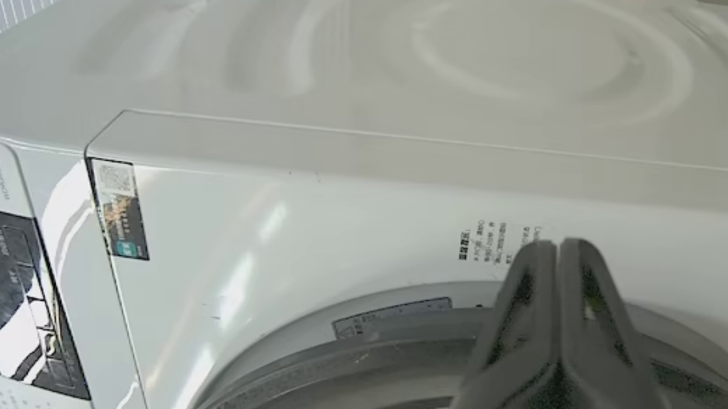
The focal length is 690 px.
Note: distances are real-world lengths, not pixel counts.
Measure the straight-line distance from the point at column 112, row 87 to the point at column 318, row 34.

about 15.6 cm

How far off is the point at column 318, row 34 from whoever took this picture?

about 56.0 cm

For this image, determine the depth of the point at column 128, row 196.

about 43.6 cm

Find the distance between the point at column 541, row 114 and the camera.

about 45.9 cm

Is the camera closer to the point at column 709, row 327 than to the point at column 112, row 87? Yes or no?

yes

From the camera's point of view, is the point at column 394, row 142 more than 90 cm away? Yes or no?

no

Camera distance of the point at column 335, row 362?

about 42.0 cm

